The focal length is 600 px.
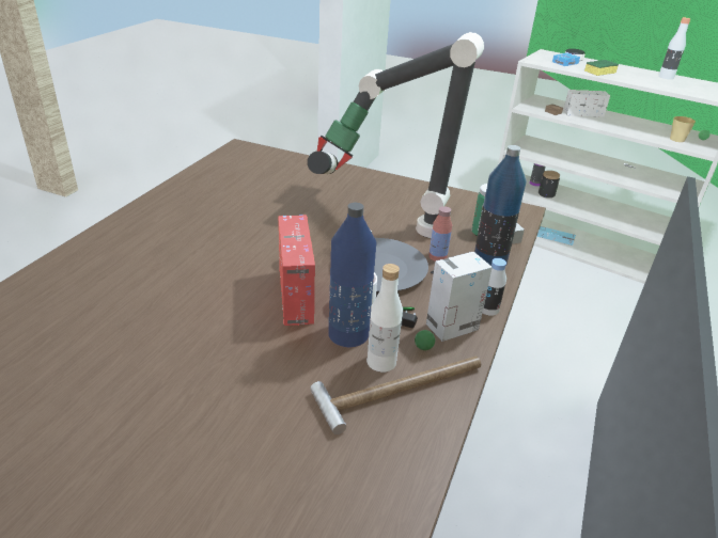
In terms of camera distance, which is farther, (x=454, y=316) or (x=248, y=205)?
(x=248, y=205)

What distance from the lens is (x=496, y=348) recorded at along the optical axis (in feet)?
4.194

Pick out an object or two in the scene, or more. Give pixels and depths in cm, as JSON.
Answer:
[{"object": "hammer", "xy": [383, 391], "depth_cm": 112.5}, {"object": "box", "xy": [457, 295], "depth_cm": 122.6}, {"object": "bottle", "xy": [495, 287], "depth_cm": 132.6}]

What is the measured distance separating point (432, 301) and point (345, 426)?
0.357 metres

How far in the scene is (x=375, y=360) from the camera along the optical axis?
1187mm

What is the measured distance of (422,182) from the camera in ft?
6.320

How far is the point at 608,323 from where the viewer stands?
2.502 m

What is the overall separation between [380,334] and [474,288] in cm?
23.5

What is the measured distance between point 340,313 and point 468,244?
55.1 centimetres

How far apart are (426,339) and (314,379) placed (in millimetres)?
245

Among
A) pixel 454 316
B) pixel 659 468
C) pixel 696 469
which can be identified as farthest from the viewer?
pixel 454 316

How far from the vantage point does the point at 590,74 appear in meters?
2.515

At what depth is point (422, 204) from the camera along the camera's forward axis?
1597mm

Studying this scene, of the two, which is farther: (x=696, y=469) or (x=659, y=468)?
(x=659, y=468)

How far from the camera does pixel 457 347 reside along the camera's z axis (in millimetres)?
1273

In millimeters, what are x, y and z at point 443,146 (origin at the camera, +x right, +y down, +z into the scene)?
(213, -306, 1502)

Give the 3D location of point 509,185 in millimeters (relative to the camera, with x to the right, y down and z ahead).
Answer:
(348, -194, 1396)

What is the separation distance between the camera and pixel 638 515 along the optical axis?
3.741 ft
